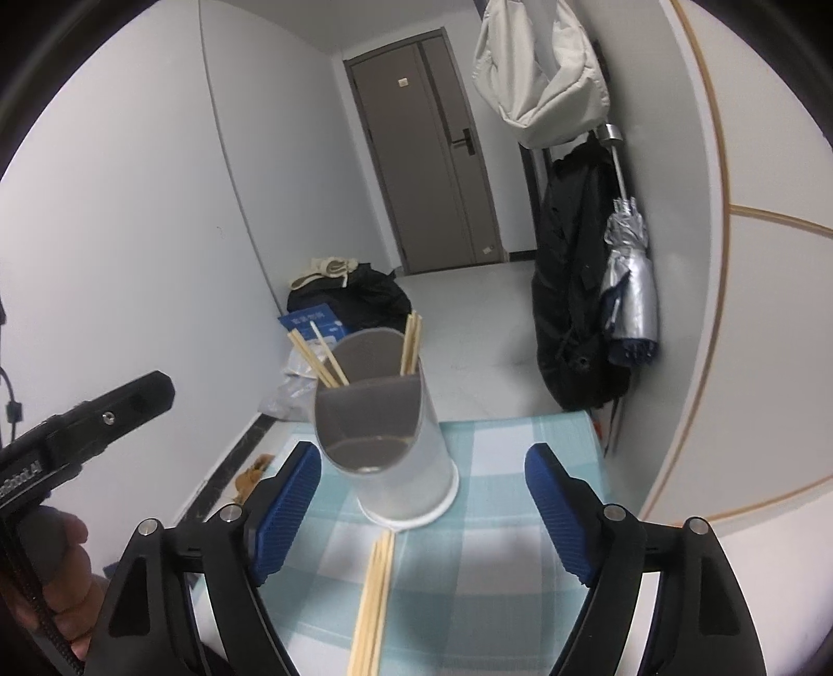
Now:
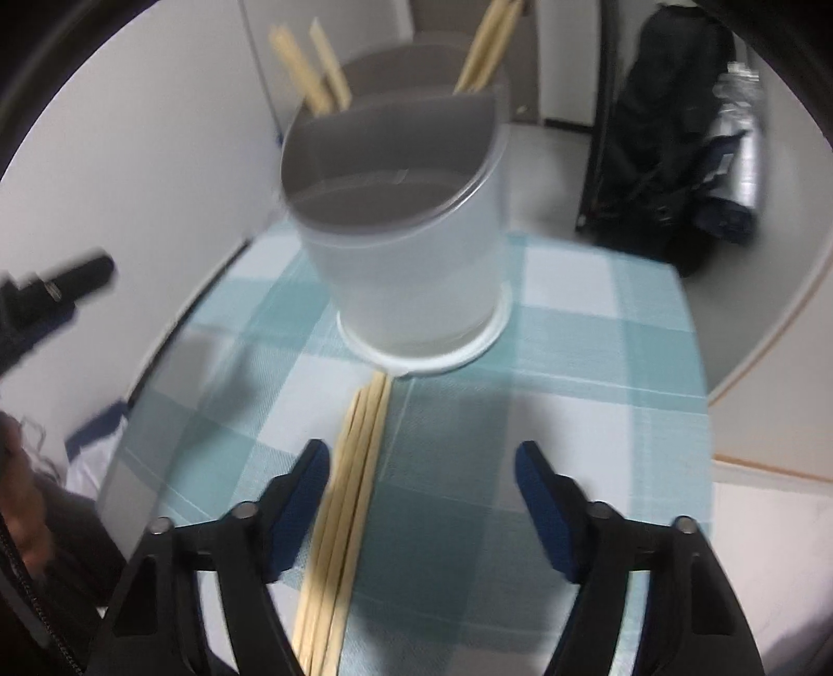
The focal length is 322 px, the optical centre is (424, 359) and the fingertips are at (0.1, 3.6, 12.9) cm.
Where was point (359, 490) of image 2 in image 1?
[380, 598]
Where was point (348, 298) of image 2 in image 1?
[364, 495]
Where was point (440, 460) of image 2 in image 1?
[425, 574]
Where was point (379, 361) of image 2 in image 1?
[386, 524]
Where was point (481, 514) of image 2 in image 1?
[450, 598]
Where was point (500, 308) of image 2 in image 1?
[455, 482]
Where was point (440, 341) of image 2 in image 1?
[419, 510]
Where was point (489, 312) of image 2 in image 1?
[446, 487]
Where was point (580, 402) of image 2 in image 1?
[510, 530]
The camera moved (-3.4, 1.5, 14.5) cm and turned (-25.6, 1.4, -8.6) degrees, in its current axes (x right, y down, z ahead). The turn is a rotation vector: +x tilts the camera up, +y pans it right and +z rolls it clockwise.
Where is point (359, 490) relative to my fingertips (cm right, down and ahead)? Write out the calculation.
Same point in image 1: (380, 598)
Lens distortion: too large to triangulate
Estimated depth ≈ 15.4 cm
Right of the camera ≈ -3.4 cm
Down from the camera ≈ 6.8 cm
Offset = (right, down, depth) - fingertips = (-3.4, 6.8, 15.4) - (0.1, 3.6, 12.9) = (-3.5, 3.2, 2.5) cm
Between the fingers? no
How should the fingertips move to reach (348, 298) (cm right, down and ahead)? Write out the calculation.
Same point in image 1: (364, 495)
Lens distortion: too large to triangulate
Estimated depth ≈ 15.2 cm
Right of the camera ≈ -3.7 cm
Down from the camera ≈ -3.0 cm
Offset = (right, down, depth) - fingertips = (-3.7, -3.0, 15.2) - (0.1, 3.6, 12.9) = (-3.8, -6.6, 2.3) cm
Between the fingers? no
